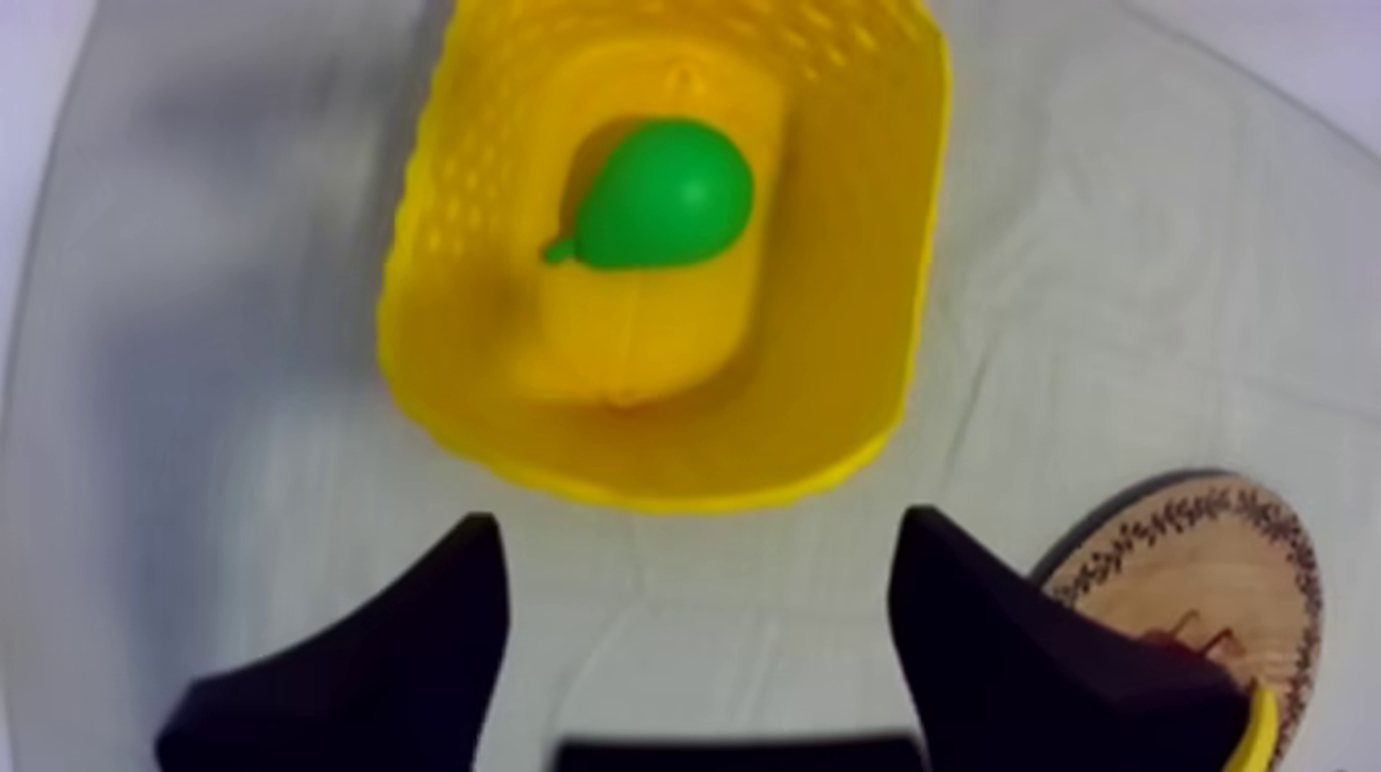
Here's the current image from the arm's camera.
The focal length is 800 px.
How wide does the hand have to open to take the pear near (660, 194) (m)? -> The pear near (660, 194): about 0.063 m.
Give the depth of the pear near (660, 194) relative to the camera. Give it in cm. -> Close to 31.5 cm.
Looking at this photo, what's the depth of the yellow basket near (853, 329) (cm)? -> Looks like 32.8 cm.
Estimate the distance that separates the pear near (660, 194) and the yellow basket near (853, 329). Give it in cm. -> I'd say 9.7 cm.
